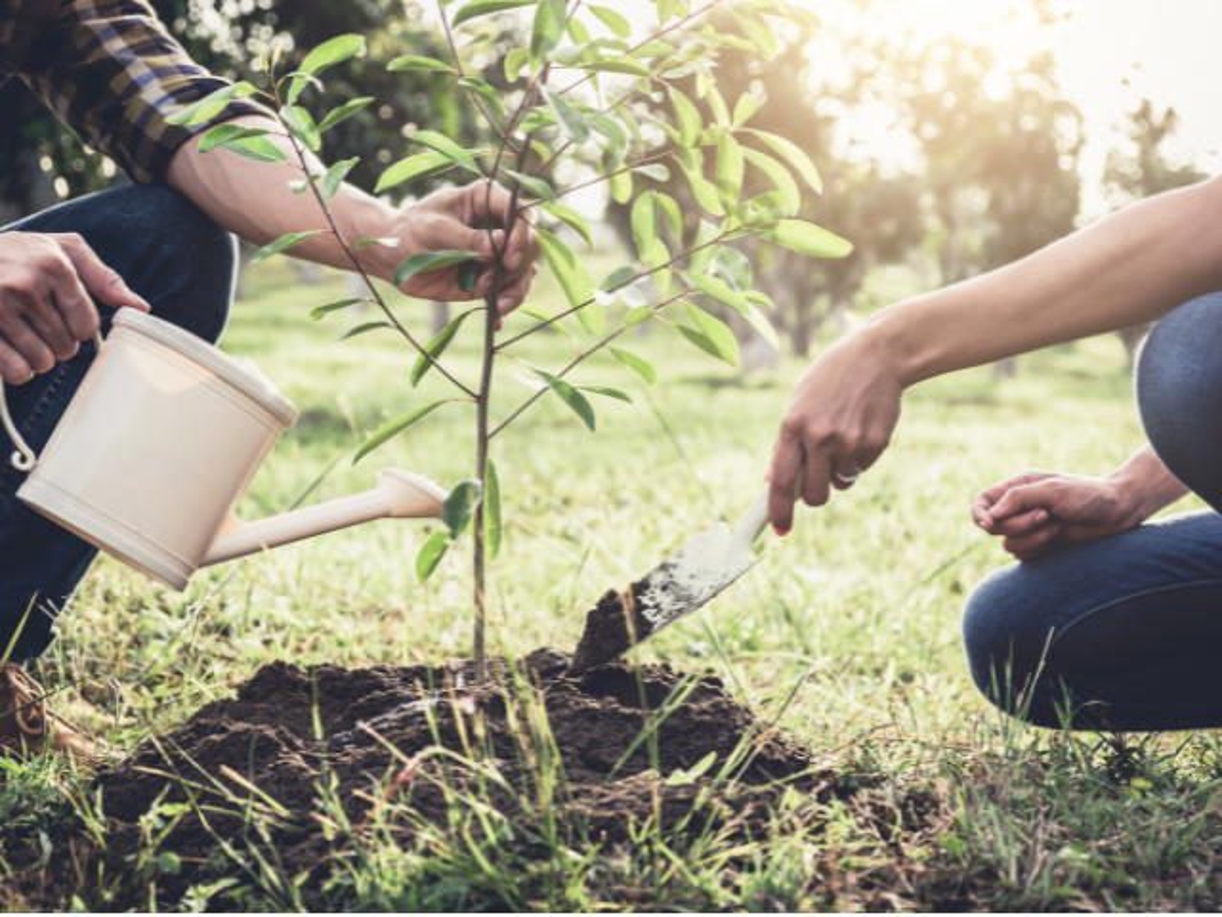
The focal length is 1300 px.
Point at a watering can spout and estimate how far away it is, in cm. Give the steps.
Position in the image: (331, 516)
Edge pixels: (205, 554), (440, 488)
Size in pixels = √((440 − 205)² + (554 − 488)²) = 244 px
Actual size ≈ 19.3 cm
Distance from the camera = focal length × actual size ÷ size in pixels = 1300 × 19.3 ÷ 244 = 102.8 cm
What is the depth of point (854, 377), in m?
0.97
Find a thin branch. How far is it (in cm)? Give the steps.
Position in the image: (365, 274)
Edge pixels: (289, 138), (468, 396)
Size in pixels = √((468 − 289)² + (396 − 138)²) = 314 px
Actual size ≈ 24.3 cm
Distance from the camera = focal length × actual size ÷ size in pixels = 1300 × 24.3 ÷ 314 = 100.6 cm
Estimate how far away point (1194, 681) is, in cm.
113.0
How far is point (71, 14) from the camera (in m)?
1.21
